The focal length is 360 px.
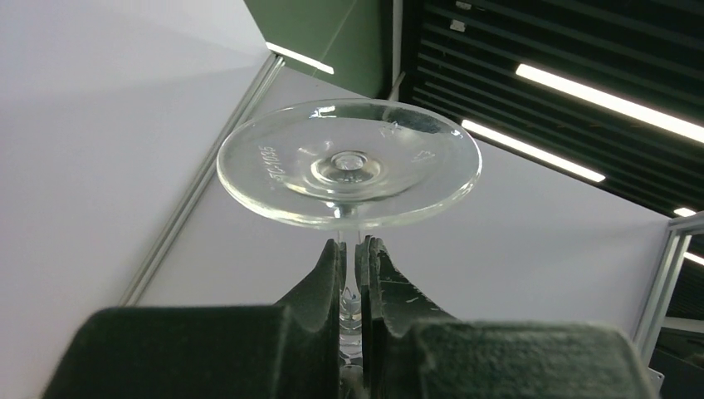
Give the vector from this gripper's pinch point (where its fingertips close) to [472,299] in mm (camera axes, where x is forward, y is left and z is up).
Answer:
(613, -245, -193)

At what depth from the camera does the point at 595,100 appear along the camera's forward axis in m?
1.996

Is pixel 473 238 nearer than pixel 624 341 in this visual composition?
No

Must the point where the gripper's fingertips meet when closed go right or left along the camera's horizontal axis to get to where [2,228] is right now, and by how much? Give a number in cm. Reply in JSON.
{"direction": "left", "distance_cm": 53.7}

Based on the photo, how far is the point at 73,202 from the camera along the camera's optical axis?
0.622 m

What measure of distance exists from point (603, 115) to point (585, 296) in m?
1.832

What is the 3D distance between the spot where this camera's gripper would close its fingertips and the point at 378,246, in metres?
0.019

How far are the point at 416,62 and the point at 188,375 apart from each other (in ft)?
8.754

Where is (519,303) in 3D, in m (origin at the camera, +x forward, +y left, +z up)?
(0.750, -0.339, -0.219)

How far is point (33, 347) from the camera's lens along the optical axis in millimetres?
677

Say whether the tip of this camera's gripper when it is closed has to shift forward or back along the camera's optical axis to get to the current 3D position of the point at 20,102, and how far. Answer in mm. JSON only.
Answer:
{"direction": "forward", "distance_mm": 341}

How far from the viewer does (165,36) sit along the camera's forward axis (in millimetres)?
645

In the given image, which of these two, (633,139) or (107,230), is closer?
(107,230)

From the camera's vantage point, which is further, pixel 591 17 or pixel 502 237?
pixel 591 17

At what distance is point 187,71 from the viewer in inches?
28.37

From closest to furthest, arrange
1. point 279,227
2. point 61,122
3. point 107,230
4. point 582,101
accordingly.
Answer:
point 61,122 → point 107,230 → point 279,227 → point 582,101

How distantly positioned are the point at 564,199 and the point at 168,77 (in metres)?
0.866

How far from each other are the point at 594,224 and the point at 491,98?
1.872 metres

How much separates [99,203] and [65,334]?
0.301 m

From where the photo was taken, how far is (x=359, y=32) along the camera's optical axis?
7.304 feet

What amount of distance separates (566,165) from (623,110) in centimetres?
70.6

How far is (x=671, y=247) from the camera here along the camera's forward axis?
0.738 meters

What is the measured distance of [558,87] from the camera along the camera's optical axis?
6.741 ft

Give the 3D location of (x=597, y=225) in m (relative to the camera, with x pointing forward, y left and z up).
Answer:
(0.773, -0.521, -0.057)

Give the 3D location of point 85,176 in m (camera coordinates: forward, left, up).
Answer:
(0.621, 0.478, 0.040)

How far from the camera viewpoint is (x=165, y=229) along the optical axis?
86.2cm

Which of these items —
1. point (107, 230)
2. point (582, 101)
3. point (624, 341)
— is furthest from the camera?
point (582, 101)
